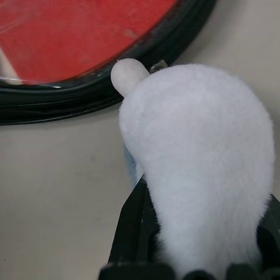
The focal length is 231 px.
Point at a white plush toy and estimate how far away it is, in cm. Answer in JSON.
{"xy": [200, 169], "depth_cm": 5.7}
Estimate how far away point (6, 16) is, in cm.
15.3
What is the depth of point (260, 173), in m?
0.062
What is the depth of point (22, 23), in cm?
15.1
